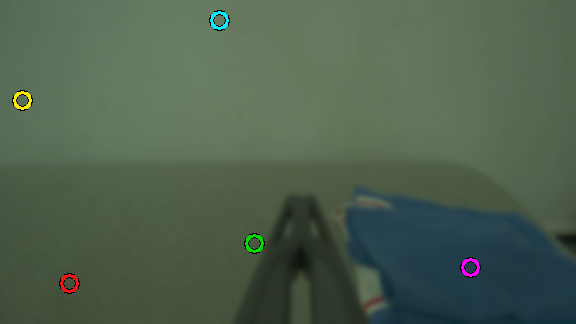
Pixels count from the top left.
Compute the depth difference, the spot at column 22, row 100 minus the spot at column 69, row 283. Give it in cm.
34.9 cm.

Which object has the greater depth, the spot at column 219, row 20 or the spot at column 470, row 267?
The spot at column 219, row 20.

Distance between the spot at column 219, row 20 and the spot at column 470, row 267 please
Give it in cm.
50.6 cm.

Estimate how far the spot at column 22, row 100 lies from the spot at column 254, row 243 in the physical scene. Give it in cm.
64.4 cm.

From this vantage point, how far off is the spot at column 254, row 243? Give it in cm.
26.8 cm.

